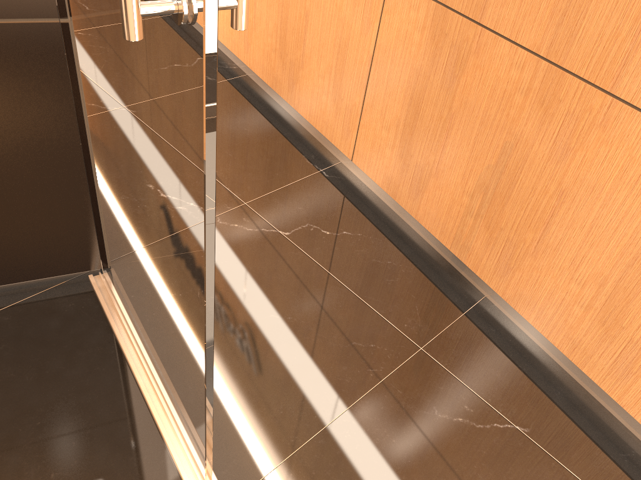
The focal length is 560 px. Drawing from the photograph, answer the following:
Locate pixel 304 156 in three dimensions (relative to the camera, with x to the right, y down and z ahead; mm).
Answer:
(-80, -420, 2787)

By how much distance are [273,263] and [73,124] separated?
896 millimetres

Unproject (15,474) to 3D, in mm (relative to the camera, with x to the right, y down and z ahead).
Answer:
(-799, 617, 1456)

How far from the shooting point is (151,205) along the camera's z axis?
1.13m

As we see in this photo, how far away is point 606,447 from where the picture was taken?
5.77 ft

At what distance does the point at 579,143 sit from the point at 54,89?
1.49 m

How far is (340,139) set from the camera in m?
2.64

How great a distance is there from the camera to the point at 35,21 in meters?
1.38

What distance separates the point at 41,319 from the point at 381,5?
168cm

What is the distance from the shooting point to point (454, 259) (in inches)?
90.2

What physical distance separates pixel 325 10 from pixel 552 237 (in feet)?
4.65

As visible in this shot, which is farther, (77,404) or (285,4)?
(285,4)

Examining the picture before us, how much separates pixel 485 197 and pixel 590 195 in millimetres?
404

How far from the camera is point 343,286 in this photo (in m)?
2.14

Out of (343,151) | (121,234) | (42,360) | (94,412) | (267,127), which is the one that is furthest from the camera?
(267,127)

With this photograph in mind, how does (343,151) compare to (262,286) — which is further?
(343,151)

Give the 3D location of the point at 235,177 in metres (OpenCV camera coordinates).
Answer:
(-0.40, -0.29, 2.57)

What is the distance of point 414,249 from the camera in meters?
2.36

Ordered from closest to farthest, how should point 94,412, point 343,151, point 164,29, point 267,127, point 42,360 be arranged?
point 164,29 < point 94,412 < point 42,360 < point 343,151 < point 267,127

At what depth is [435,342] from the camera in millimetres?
1989

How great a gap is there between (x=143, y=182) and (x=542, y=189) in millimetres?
1250

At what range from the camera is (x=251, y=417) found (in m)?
1.67

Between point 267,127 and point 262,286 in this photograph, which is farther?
point 267,127
